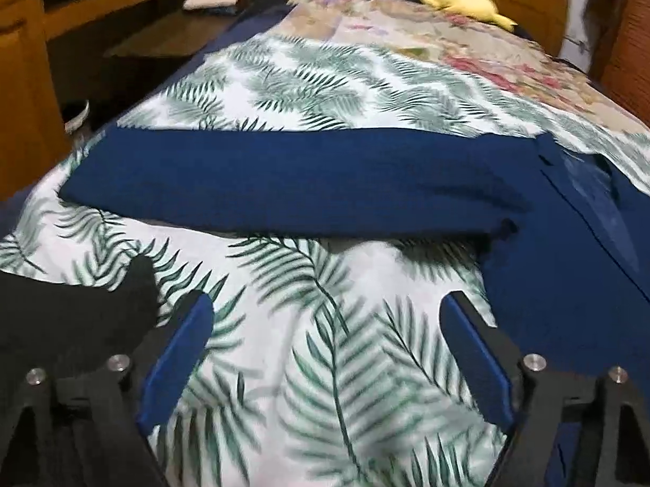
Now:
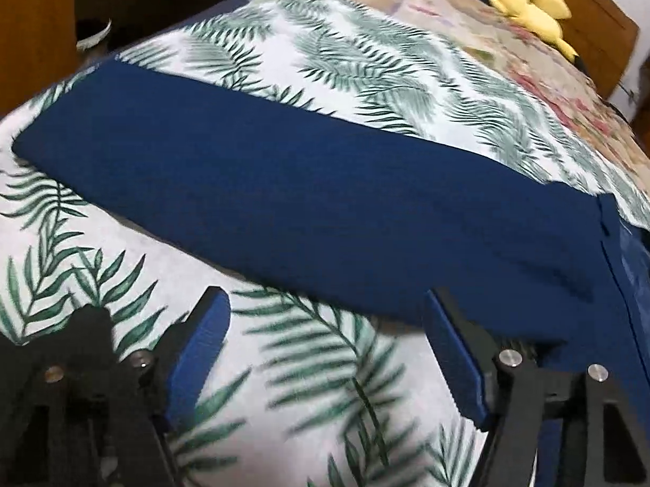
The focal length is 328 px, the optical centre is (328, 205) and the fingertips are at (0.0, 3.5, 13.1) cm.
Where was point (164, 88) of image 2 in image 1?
[160, 137]
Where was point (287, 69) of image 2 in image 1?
[244, 106]
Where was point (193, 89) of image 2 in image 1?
[179, 133]
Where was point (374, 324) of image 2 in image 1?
[324, 245]
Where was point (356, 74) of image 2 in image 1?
[298, 96]
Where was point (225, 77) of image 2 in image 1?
[200, 122]
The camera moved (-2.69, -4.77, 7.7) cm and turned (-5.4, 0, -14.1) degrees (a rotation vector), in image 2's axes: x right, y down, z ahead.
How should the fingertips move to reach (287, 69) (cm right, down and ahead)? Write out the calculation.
In image 1: (244, 106)
Lens distortion: too large to triangulate
Estimated depth: about 27.0 cm
Right of the camera: about -3.6 cm
Down from the camera: about -12.0 cm
From the fingertips = (right, down, depth) - fingertips = (-3.6, -12.0, 27.0) - (0.0, 3.5, 13.1) = (-3.6, -15.5, 13.9) cm
Would the fingertips close on that exact spot? no
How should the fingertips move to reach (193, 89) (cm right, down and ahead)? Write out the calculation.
In image 1: (179, 133)
Lens distortion: significant, but it mostly cancels in the depth
Without the rotation = (179, 133) rotated by (5.4, 0, 14.1) degrees = (201, 64)
Shift in y = 64 - 89 = -25 px
Pixels from centre = 64 - 205 = -141 px
Depth = (focal length * move down - pixels from centre * move ahead) / shift = (328 * (-4.77) - (-141) * 7.7) / (-25) = (-1564.56 - (-1085.7)) / (-25) = -478.86 / (-25) = 19.2 cm
Right of the camera: about -8.9 cm
Down from the camera: about -7.7 cm
From the fingertips = (right, down, depth) - fingertips = (-8.9, -7.7, 19.2) - (0.0, 3.5, 13.1) = (-8.9, -11.2, 6.1) cm
Would the fingertips close on that exact spot? no
